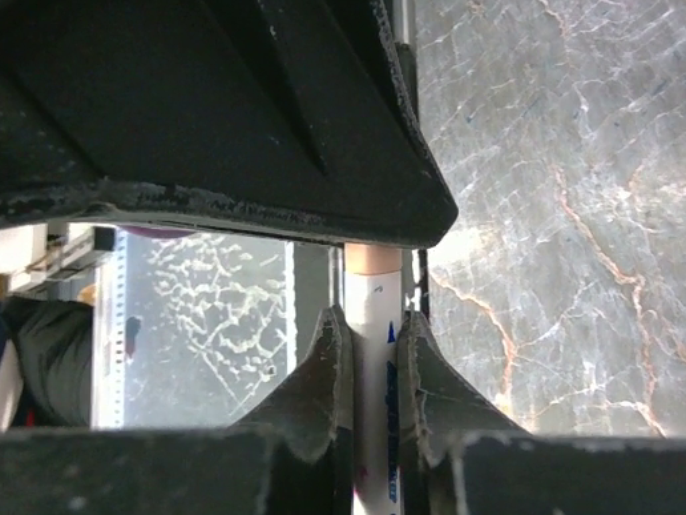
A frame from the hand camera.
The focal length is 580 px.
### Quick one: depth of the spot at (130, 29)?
~7.9 centimetres

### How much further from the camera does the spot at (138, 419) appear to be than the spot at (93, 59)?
~53.2 centimetres

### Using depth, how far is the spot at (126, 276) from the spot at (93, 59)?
~62.5 centimetres

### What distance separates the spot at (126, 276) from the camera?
~66.3 centimetres

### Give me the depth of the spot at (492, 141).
~27.2 centimetres

